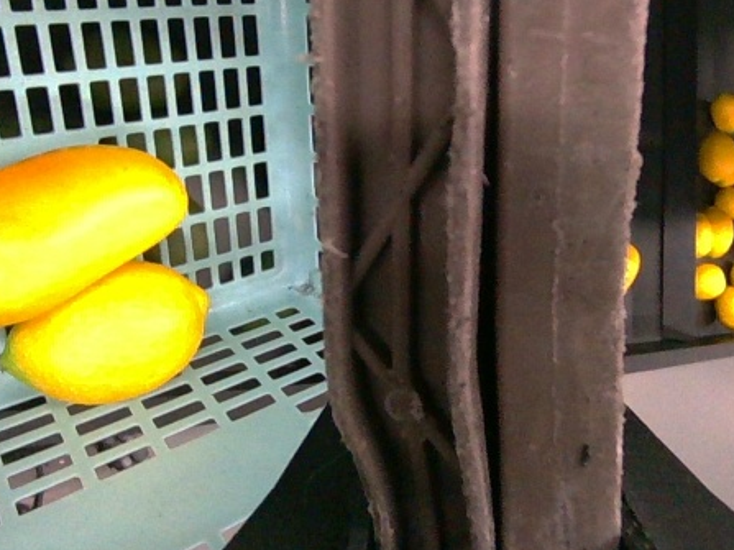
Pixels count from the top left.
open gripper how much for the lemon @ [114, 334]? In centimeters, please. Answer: approx. 5.2 cm
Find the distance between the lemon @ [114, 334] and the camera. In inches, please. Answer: approx. 10.6 in
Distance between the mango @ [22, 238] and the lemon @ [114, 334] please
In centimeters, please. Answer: approx. 5.4 cm
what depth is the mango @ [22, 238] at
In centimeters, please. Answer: approx. 24.1 cm
